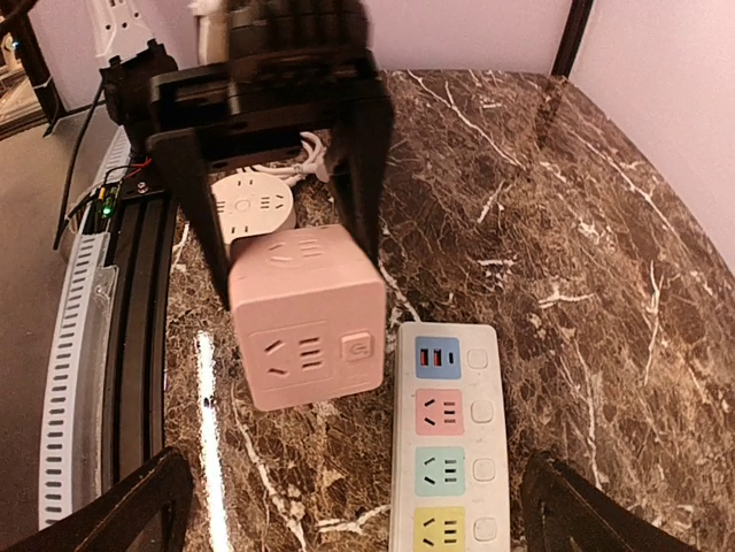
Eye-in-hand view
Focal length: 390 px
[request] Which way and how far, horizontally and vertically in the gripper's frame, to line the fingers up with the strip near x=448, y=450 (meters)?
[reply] 0.06 m to the right; 0.12 m down
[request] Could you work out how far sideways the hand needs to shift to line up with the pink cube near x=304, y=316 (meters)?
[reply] 0.02 m to the left
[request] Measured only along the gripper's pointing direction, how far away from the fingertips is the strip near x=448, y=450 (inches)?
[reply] approx. 4 in
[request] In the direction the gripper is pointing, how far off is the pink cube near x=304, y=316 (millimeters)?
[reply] approx. 62 mm
